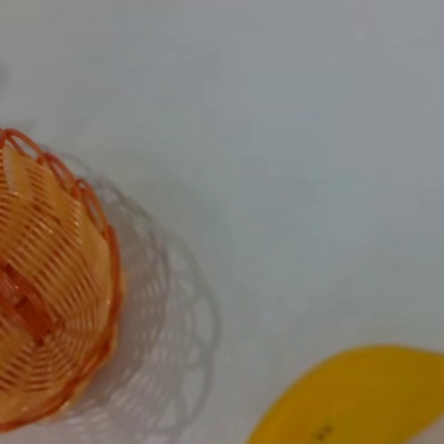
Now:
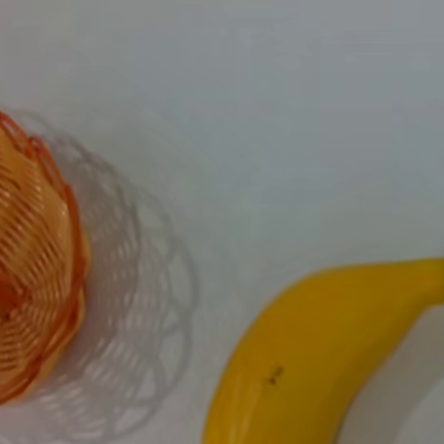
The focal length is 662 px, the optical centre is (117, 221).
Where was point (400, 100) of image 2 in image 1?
[415, 173]
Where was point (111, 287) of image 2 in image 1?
[139, 322]
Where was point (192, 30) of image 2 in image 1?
[227, 93]
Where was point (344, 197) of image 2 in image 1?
[360, 257]
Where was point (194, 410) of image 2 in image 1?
[211, 441]
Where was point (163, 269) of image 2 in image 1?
[189, 309]
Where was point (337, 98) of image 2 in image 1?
[357, 166]
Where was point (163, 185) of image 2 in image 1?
[193, 232]
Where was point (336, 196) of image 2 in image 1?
[352, 255]
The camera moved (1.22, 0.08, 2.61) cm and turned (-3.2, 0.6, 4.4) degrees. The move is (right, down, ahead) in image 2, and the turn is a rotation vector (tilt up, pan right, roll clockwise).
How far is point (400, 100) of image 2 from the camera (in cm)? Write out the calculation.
Match in image 1: (415, 173)
Lens distortion: small
Without the rotation = (415, 173) rotated by (3.2, -0.6, -4.4) degrees = (403, 113)
Shift in y = 113 - 100 = 13 px
Pixels from centre = 113 - 221 = -108 px
Depth = (focal length * move down - pixels from centre * move ahead) / shift = (662 * 0.08 - (-108) * 2.61) / 13 = (52.96 - (-281.88)) / 13 = 334.84 / 13 = 25.8 cm
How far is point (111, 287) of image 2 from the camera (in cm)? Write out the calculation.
Match in image 1: (139, 322)
Lens distortion: small
Without the rotation = (139, 322) rotated by (3.2, -0.6, -4.4) degrees = (138, 283)
Shift in x = 138 - 111 = 27 px
Pixels from centre = 138 - 117 = 21 px
Depth = (focal length * move right - pixels from centre * move ahead) / shift = (662 * 1.22 - 21 * 2.61) / 27 = (807.64 - 54.81) / 27 = 752.83 / 27 = 27.9 cm
